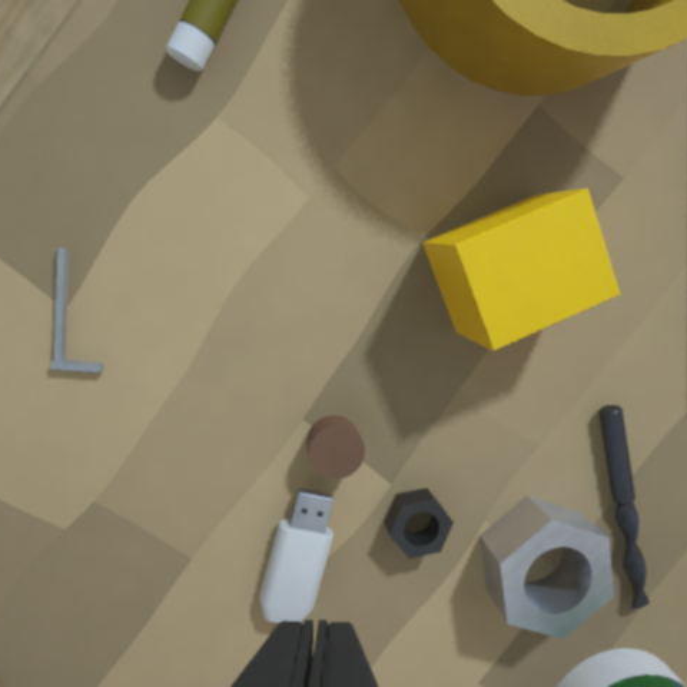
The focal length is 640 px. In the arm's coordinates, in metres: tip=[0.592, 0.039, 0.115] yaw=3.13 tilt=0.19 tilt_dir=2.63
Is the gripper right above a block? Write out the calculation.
Block: at (523, 268)
Spot straight below the gripper: (297, 506)
Offset right in the picture ≈ 0.060 m
Offset up in the picture ≈ 0.080 m
Picture right, in the arm's axes = (cos(yaw), sin(yaw)) = (cos(3.13), sin(3.13)) = (-1.000, 0.012)
Picture up, in the arm's axes = (-sin(yaw), cos(yaw)) = (-0.012, -1.000)
Move = offset right × picture right + offset up × picture up = 0.060 × (-1.000, 0.012) + 0.080 × (-0.012, -1.000) = (-0.061, -0.079) m
Target = tip + move = (0.592, 0.039) + (-0.061, -0.079) = (0.531, -0.040) m
Length of the move = √((-0.061)² + (-0.079)²) = 0.100 m
Lined up (within 0.02 m)? 0.100 ≥ 0.02, so no
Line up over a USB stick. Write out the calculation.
USB stick: at (298, 558)
Spot straight below the gripper: (297, 506)
Offset right in the picture ≈ 0.000 m
Offset up in the picture ≈ -0.017 m
Picture right, in the arm's axes = (cos(yaw), sin(yaw)) = (cos(3.13), sin(3.13)) = (-1.000, 0.012)
Picture up, in the arm's axes = (-sin(yaw), cos(yaw)) = (-0.012, -1.000)
Move = offset right × picture right + offset up × picture up = 0.000 × (-1.000, 0.012) + (-0.017) × (-0.012, -1.000) = (0.000, 0.017) m
Target = tip + move = (0.592, 0.039) + (0.000, 0.017) = (0.592, 0.056) m
Length of the move = √(0.000² + 0.017²) = 0.017 m
Already lined up (within 0.02 m)? 0.017 < 0.02, so yes
